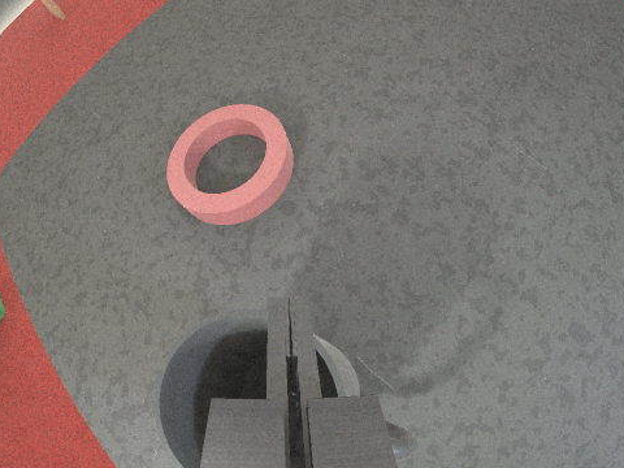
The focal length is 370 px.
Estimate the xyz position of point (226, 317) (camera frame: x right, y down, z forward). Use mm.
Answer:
(-37, 36, 154)

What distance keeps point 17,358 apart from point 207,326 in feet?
5.060

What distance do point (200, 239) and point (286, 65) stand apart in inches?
7.99

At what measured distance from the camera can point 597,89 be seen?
11.30 inches

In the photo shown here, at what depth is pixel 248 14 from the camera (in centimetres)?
41.0

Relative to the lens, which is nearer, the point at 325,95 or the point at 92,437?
the point at 325,95

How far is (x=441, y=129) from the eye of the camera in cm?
29.9

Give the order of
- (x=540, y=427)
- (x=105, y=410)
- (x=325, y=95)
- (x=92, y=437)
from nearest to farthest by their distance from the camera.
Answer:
(x=540, y=427) → (x=105, y=410) → (x=325, y=95) → (x=92, y=437)

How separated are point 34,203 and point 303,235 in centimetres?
34.8

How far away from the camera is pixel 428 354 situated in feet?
0.780

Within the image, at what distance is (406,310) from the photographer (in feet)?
0.826

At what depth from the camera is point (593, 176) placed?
0.258 meters

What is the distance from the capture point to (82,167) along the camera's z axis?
0.366 meters

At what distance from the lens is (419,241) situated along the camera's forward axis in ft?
0.880

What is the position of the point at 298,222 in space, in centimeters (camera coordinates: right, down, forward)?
(-1.1, -0.9, 29.1)

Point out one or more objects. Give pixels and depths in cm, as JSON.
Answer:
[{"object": "mug", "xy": [238, 372], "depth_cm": 23.4}]

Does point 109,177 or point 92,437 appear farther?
point 92,437

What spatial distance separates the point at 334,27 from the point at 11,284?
1661 millimetres
